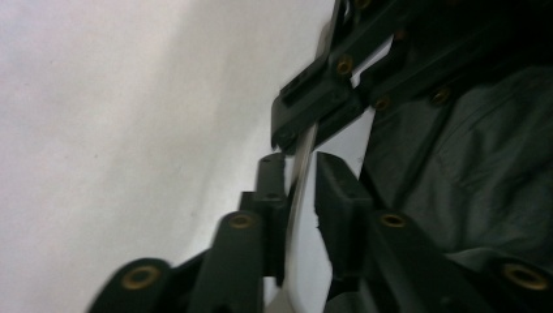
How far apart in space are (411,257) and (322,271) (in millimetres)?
122

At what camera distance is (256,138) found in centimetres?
16.5

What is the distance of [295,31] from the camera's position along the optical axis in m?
0.182

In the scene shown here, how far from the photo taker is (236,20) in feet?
0.564

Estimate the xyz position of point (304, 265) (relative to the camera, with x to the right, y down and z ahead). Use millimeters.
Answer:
(16, 63, 163)

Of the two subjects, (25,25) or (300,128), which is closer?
(300,128)

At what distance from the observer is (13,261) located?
0.417 ft

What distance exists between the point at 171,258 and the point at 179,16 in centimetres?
13.5

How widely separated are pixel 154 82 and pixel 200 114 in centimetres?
2.9

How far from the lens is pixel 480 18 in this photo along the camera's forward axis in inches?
3.40

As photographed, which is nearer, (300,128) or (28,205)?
(300,128)

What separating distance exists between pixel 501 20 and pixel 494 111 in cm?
20.2

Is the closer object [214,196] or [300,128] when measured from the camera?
[300,128]

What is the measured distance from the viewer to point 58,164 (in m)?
0.137

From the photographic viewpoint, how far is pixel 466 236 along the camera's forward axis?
231 millimetres

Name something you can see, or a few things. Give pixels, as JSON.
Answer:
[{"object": "handle", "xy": [295, 248]}]

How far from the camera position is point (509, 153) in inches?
9.37

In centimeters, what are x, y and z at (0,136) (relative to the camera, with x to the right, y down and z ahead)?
(-12.9, -1.0, 13.2)
